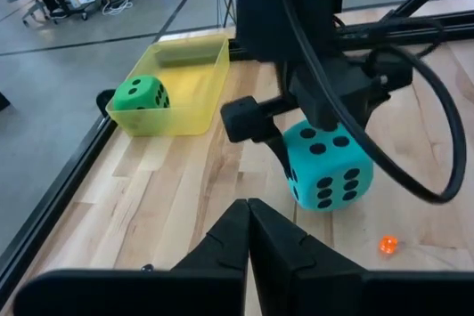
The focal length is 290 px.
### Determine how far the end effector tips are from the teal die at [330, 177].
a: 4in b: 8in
b

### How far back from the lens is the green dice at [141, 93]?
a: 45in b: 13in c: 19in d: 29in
c

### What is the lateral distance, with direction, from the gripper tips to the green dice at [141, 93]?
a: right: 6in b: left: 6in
b

